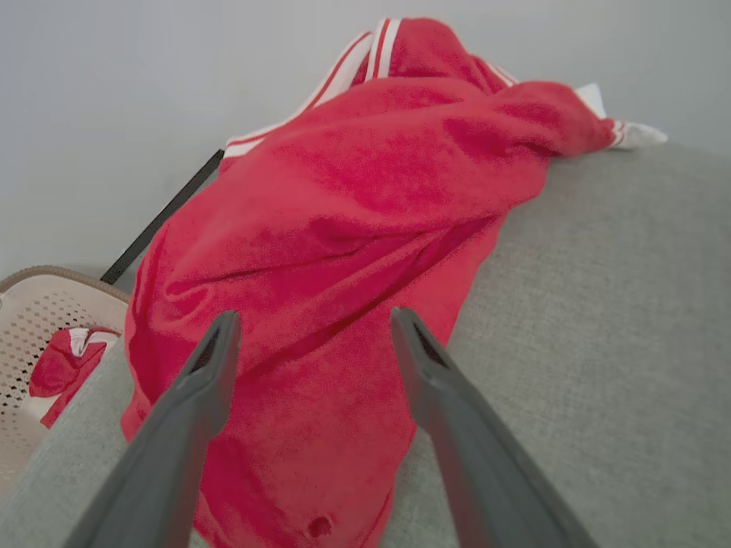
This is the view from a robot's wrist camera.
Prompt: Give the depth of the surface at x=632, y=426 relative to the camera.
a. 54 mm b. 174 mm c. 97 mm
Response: b

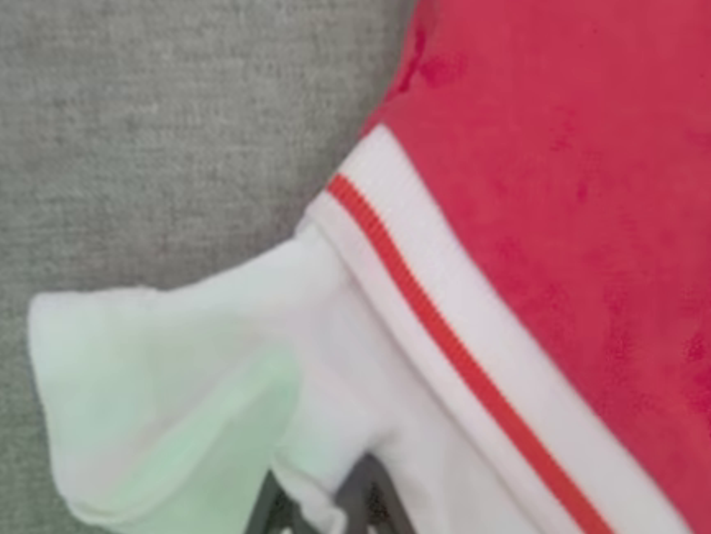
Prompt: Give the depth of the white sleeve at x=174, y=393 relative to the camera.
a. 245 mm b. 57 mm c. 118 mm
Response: c

